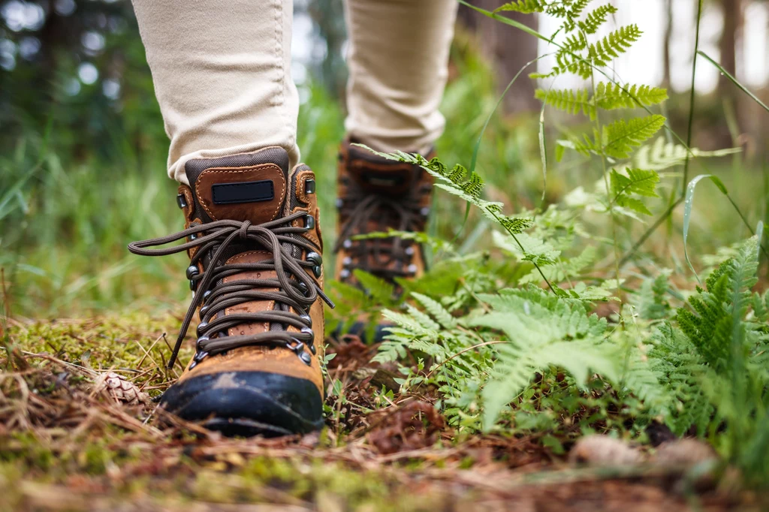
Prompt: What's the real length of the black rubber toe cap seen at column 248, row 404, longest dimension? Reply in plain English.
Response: The overall length of the black rubber toe cap seen at column 248, row 404 works out to 96 mm.

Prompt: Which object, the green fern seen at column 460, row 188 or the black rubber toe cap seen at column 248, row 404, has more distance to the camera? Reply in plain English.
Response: As for the green fern seen at column 460, row 188 and the black rubber toe cap seen at column 248, row 404, the farther away is the green fern.

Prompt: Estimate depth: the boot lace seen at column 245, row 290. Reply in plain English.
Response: The boot lace seen at column 245, row 290 sits 450 mm from the camera.

